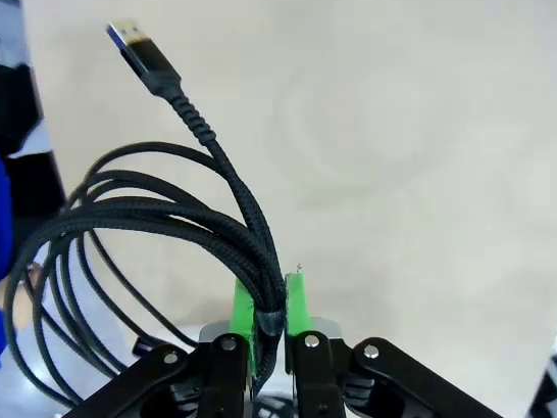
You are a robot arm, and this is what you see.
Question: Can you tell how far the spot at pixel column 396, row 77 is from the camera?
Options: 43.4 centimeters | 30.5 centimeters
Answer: 30.5 centimeters

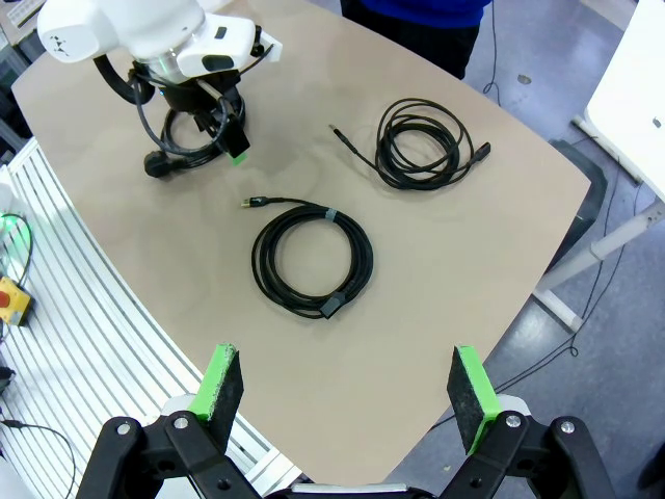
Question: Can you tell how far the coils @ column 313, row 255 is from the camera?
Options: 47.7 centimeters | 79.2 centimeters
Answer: 47.7 centimeters

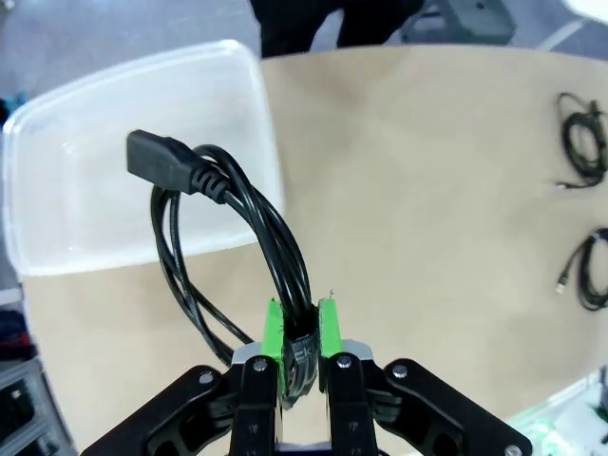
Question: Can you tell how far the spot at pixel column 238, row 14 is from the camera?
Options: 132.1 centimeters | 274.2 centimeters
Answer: 132.1 centimeters

